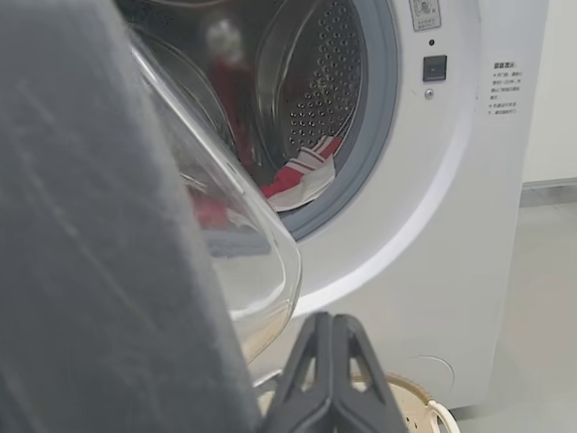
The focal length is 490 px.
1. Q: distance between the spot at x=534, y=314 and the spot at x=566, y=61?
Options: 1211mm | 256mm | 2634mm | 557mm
557mm
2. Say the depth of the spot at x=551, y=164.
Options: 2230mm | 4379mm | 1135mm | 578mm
1135mm
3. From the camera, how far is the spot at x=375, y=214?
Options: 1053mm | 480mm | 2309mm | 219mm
480mm
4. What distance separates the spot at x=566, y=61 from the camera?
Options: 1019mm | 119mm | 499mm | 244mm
1019mm
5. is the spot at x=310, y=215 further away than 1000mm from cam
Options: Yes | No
No
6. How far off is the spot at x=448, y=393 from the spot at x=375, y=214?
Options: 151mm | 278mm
278mm
